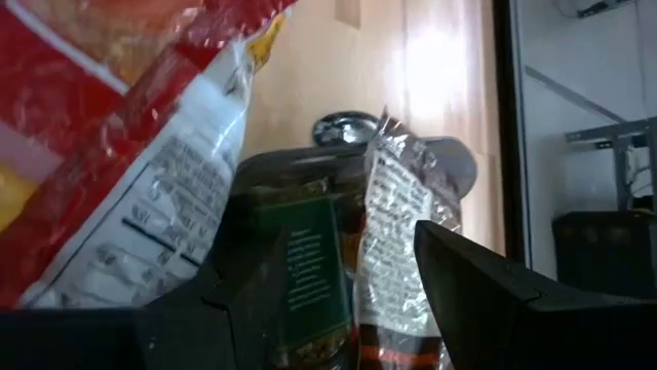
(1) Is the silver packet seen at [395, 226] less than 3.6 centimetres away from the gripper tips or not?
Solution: yes
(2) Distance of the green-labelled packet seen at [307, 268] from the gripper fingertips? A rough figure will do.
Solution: My estimate: 2 inches.
